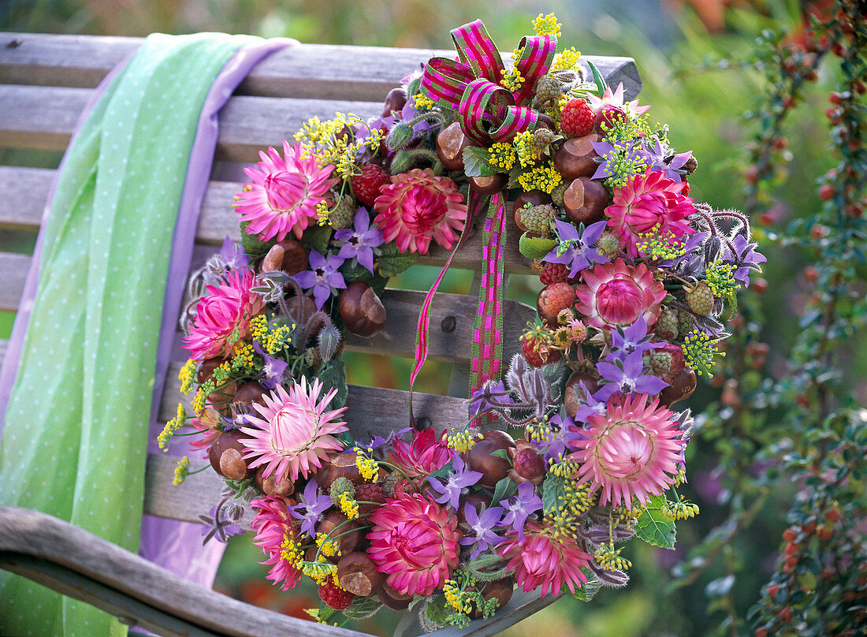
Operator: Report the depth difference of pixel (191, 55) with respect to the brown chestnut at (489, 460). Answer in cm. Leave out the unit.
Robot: 26.1
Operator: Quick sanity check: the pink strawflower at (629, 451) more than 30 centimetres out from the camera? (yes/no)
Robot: yes
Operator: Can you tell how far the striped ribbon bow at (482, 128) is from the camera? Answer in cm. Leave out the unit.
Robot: 61.2
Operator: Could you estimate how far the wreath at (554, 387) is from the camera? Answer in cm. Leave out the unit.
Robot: 59.9
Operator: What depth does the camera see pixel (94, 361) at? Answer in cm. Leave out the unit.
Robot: 76.9
